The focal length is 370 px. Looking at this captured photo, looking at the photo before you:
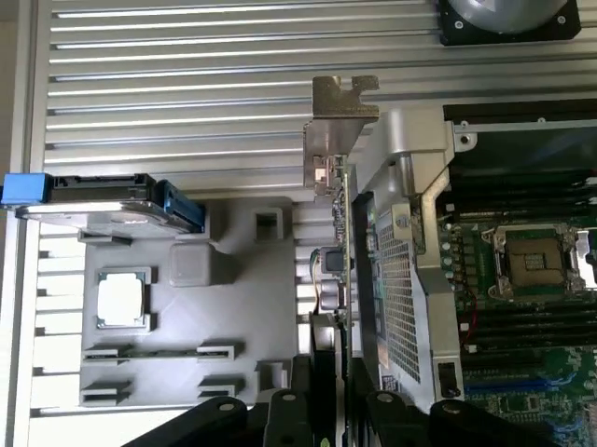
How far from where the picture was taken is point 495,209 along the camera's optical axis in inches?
14.74

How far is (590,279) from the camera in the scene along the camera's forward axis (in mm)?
354

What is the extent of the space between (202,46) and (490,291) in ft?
1.355

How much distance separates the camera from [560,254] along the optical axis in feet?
1.206

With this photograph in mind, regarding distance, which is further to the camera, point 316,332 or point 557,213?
point 557,213

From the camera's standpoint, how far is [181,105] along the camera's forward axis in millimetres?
414

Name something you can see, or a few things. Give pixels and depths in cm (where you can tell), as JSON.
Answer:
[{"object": "gpu", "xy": [342, 233]}, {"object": "holder", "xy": [187, 372], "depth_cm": 36.4}, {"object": "motherboard", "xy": [531, 306], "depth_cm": 36.1}]

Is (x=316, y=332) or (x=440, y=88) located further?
(x=440, y=88)

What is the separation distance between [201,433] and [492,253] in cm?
35.8

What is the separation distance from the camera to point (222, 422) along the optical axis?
92mm

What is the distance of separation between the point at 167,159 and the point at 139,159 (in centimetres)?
3.1

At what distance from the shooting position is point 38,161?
405 mm

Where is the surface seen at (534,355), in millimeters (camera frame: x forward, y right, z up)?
(354, 231, -125)

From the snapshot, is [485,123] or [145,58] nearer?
[485,123]

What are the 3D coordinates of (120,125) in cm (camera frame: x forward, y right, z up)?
(41.3, -20.1, 11.7)

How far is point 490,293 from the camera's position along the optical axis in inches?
14.33

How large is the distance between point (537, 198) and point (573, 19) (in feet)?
0.752

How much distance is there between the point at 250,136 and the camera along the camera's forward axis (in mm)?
409
